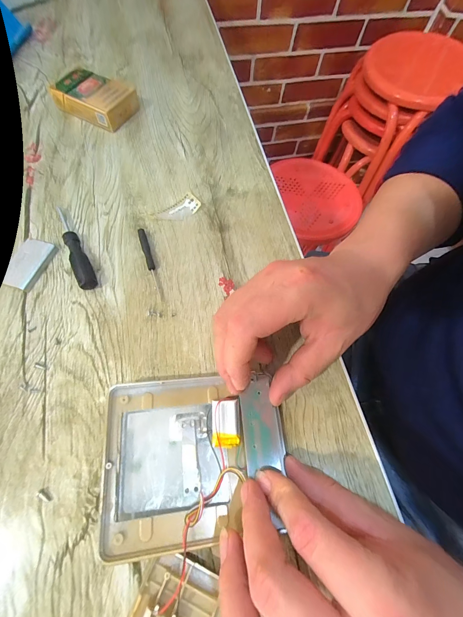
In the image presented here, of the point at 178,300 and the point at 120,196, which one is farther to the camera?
the point at 120,196

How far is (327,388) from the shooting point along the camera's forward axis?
22.2 centimetres

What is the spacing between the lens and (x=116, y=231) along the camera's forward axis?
27.4 cm

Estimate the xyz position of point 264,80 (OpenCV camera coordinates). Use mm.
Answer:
(102, -704, 838)

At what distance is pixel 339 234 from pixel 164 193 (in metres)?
0.510

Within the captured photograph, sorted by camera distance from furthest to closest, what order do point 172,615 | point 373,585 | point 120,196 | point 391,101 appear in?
1. point 391,101
2. point 120,196
3. point 172,615
4. point 373,585

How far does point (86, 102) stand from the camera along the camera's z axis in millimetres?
311

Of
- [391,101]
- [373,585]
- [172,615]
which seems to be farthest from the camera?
[391,101]

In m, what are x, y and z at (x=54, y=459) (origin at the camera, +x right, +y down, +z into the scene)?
(-0.127, 0.109, 0.195)

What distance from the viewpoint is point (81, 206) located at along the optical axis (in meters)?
0.285

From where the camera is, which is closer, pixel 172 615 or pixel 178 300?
pixel 172 615

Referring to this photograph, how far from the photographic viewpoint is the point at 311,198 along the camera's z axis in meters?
0.726

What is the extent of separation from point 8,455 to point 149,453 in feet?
0.326

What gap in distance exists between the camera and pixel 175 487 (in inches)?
7.46

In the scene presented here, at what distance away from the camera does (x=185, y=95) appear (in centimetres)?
36.1

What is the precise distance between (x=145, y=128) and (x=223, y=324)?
0.299 meters

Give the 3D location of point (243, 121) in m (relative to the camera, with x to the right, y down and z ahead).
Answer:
(0.015, -0.236, 0.342)

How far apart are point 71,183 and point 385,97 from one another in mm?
805

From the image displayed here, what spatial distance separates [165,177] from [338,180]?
61.1 centimetres

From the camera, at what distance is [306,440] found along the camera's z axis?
0.676ft

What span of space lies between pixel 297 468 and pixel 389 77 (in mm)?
1098

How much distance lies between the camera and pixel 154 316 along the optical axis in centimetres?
23.9

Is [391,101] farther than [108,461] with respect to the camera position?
Yes
